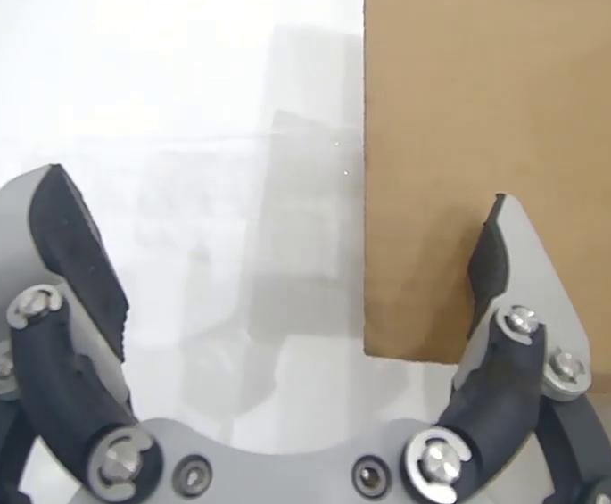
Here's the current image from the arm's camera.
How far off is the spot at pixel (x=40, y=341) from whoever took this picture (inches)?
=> Estimated at 2.8 inches.
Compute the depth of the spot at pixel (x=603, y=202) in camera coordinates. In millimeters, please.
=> The camera is 133 millimeters from the spot at pixel (x=603, y=202).
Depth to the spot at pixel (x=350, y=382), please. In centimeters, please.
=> 25.0 centimeters.
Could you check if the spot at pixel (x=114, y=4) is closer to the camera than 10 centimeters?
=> No
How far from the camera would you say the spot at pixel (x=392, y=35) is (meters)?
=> 0.152 meters.
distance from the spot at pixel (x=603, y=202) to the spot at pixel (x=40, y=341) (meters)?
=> ~0.152 meters
